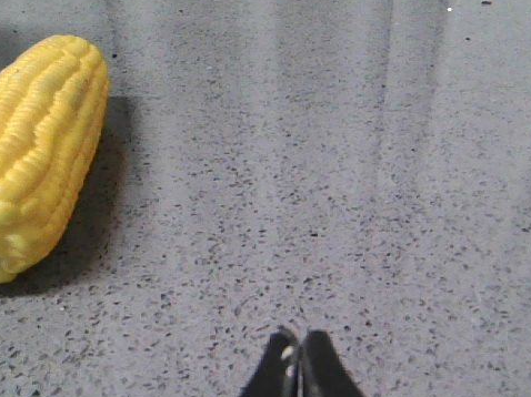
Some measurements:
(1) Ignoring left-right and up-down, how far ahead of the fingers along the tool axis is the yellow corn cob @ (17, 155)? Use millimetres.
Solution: 75
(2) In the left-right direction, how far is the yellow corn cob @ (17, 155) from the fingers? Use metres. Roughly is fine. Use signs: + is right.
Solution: -0.09
